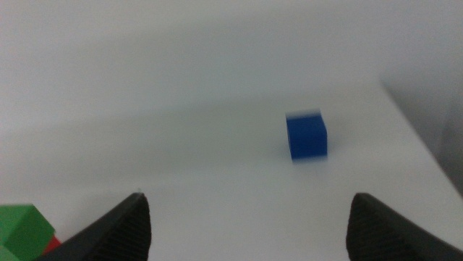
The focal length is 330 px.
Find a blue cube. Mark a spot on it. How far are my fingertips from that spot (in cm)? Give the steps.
Where the fingertips would meet: at (246, 220), depth: about 11.9 cm
Blue cube: at (307, 141), depth: about 44.3 cm
Ahead = object depth - fingertip depth = 44.3 - 11.9 = 32.4 cm
Right of the fingertips: about 10.3 cm
Down from the fingertips: about -2.0 cm
Distance = sqrt(ahead^2 + right^2 + down^2) = sqrt(32.4^2 + 10.3^2 + (-2.0)^2) = 34.1 cm
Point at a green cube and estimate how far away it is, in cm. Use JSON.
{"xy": [26, 229], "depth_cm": 33.3}
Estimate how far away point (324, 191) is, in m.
0.408
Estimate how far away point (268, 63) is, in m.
0.592
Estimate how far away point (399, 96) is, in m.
0.627
